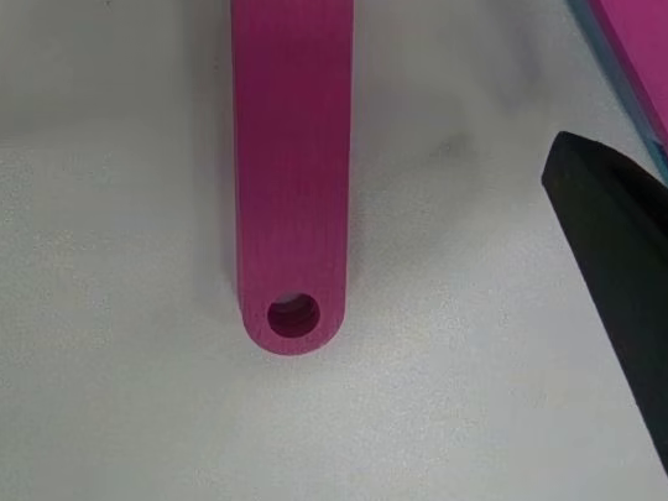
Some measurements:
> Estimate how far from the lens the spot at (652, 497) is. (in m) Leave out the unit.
0.185
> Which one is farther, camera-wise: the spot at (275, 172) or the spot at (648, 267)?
spot at (275, 172)
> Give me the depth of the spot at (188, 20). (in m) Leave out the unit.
0.121
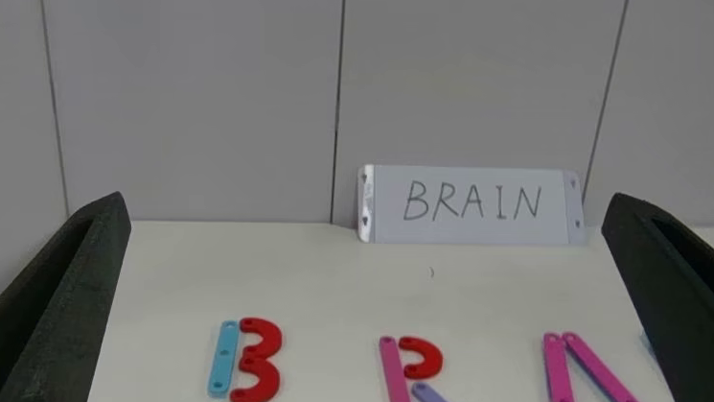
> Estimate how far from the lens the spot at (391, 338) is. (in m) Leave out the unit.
0.673
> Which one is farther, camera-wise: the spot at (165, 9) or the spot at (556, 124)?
spot at (556, 124)
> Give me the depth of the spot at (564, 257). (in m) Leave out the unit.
0.887
